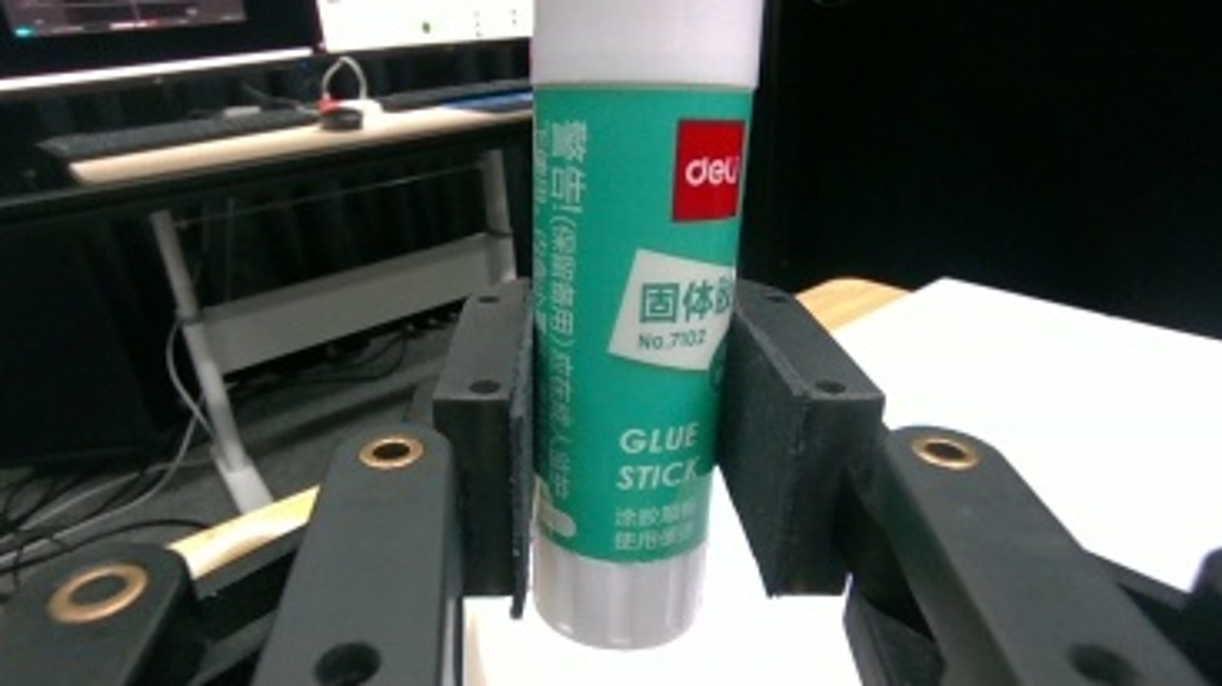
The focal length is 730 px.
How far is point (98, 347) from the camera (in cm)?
145.5
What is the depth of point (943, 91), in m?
1.11
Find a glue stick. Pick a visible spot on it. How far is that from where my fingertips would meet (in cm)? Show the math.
Where the fingertips would meet: pixel (604, 341), depth ≈ 10.8 cm
Glue stick: pixel (644, 34), depth ≈ 7.0 cm
Ahead = object depth - fingertip depth = 7.0 - 10.8 = -3.8 cm
Right of the fingertips ≈ 0.2 cm
Down from the fingertips ≈ -2.8 cm
Straight-line distance = √(ahead² + right² + down²) = √((-3.8)² + 0.2² + (-2.8)²) = 4.7 cm
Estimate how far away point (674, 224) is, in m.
0.07
